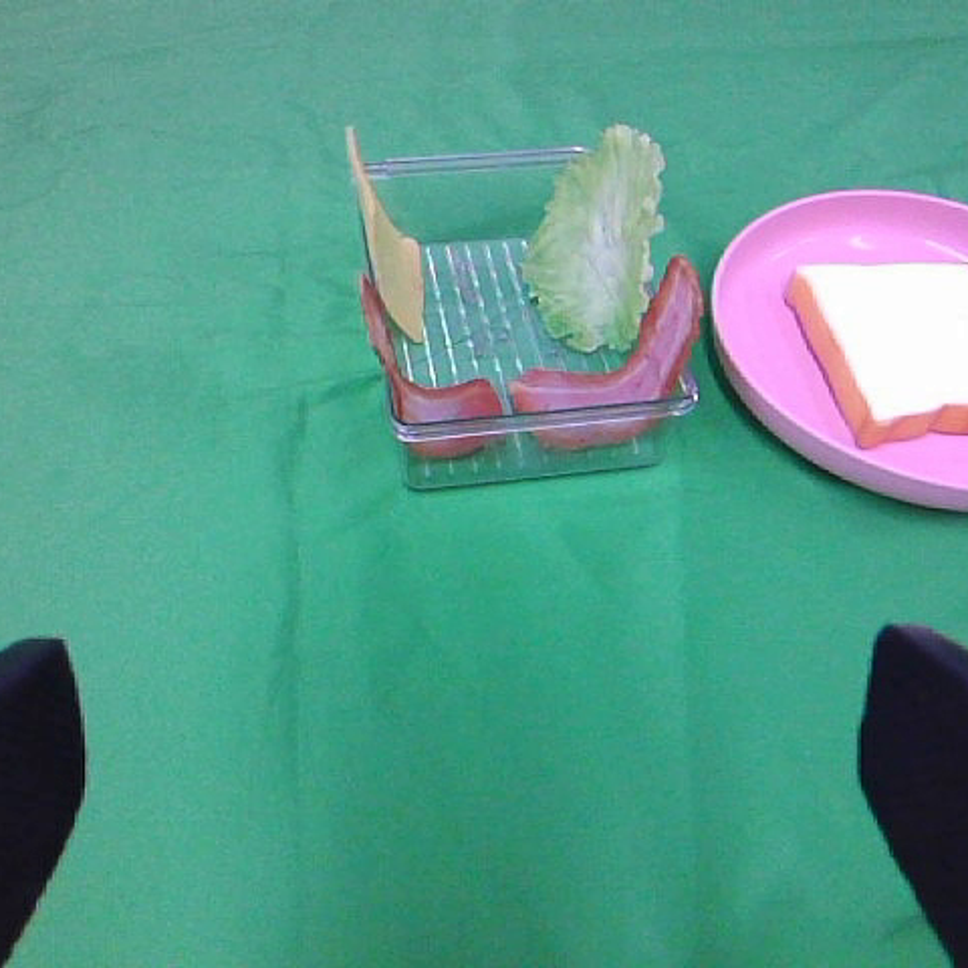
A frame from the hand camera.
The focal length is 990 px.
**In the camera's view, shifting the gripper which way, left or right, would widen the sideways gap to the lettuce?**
left

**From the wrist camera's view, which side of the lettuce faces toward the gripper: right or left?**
left

